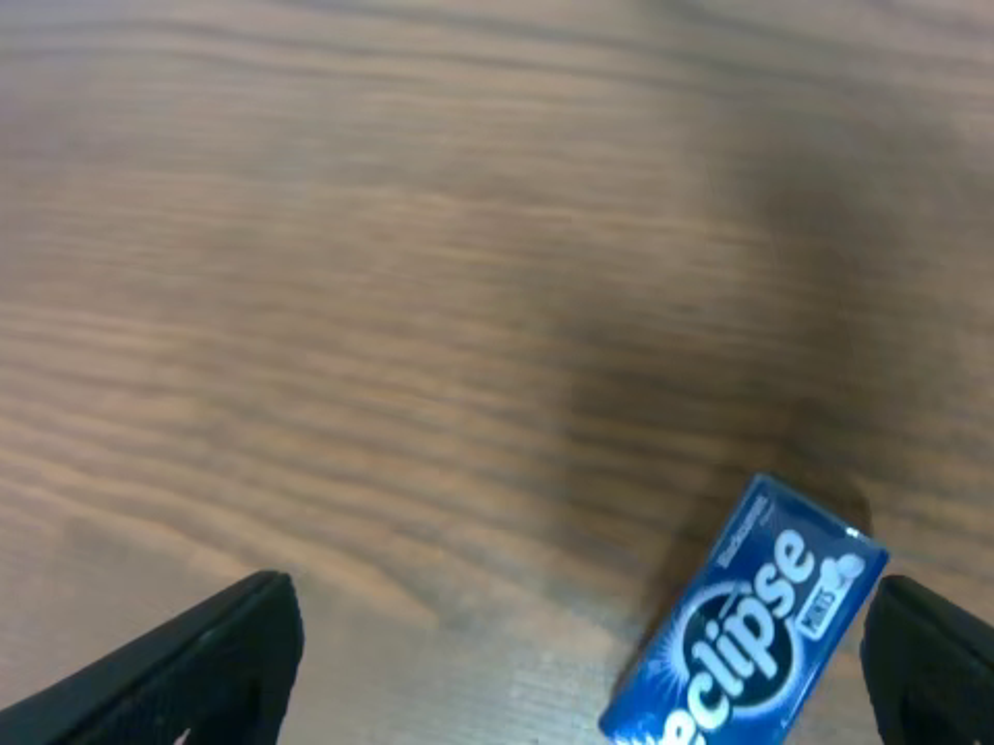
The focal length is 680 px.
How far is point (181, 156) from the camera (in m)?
0.266
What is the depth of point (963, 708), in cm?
7.3
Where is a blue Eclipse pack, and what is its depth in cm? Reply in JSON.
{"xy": [721, 683], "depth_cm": 15.9}
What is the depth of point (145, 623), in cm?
21.3
